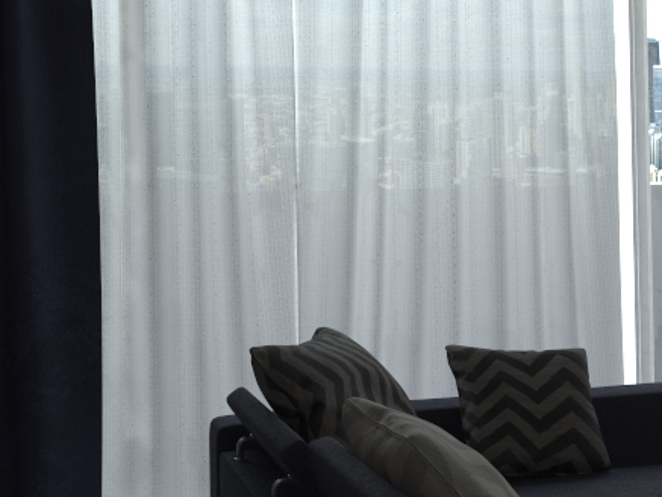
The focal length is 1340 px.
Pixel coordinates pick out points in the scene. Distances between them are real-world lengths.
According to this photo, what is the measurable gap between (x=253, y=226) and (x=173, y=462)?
0.76m

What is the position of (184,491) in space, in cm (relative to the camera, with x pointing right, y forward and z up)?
(-44, 424, -74)

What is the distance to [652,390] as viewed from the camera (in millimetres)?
3855

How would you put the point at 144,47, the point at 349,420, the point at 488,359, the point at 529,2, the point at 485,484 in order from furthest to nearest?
the point at 529,2 > the point at 144,47 > the point at 488,359 > the point at 349,420 > the point at 485,484

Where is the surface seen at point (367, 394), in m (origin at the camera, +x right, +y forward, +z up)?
(0.09, 3.32, -0.36)

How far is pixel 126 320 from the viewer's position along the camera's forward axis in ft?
13.8

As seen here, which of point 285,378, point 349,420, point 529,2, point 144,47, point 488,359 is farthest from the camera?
point 529,2

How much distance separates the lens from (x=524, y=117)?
440 centimetres

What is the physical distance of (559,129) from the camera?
4.39m

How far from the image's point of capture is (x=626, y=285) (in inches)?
182

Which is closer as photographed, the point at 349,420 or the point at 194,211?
the point at 349,420

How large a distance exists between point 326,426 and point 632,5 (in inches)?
85.1

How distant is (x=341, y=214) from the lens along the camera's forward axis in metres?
4.26

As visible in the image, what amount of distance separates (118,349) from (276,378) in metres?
1.16

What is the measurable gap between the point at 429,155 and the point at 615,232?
28.0 inches

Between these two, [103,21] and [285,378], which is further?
[103,21]

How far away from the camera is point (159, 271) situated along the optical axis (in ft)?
13.6

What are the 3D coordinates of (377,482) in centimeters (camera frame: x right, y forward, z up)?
(8, 229, -39)

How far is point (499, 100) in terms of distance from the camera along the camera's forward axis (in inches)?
171

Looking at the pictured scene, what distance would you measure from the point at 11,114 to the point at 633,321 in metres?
2.16

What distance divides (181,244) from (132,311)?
25cm

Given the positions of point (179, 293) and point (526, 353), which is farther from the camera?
point (179, 293)

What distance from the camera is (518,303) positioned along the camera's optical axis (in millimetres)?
4452
